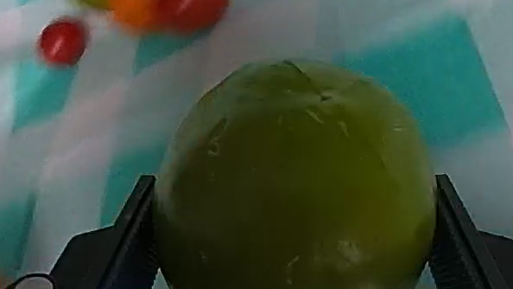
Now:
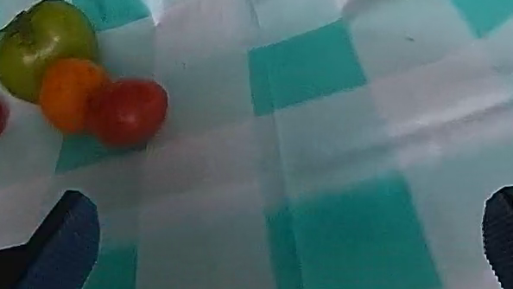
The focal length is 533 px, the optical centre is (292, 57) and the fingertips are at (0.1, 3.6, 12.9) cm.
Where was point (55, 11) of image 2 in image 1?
out of view
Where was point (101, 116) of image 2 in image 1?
[166, 8]
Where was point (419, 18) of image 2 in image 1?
out of view
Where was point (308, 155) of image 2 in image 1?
[367, 8]
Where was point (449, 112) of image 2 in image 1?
out of view
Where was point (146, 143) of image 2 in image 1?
[213, 25]
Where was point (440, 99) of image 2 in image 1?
out of view
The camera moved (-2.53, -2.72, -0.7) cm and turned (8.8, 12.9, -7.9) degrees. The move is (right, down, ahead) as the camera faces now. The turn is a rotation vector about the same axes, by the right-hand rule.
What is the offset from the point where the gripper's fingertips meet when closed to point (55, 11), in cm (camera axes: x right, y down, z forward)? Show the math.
Same point in image 1: out of view, so can't triangulate
Estimated depth ≈ 28.3 cm
Right of the camera ≈ -13.5 cm
Down from the camera ≈ -2.6 cm
Offset = (right, down, depth) − fingertips = (-13.5, -2.6, 28.3) − (0.1, 3.6, 12.9) = (-13.6, -6.2, 15.4) cm
Is that point where the fingertips would close? no
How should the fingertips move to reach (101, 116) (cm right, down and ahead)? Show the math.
Same point in image 1: (166, 8)
Lens distortion: too large to triangulate
Estimated depth ≈ 24.9 cm
Right of the camera ≈ -9.4 cm
Down from the camera ≈ 2.9 cm
Offset = (right, down, depth) − fingertips = (-9.4, 2.9, 24.9) − (0.1, 3.6, 12.9) = (-9.5, -0.7, 12.0) cm
Is that point where the fingertips would close? no
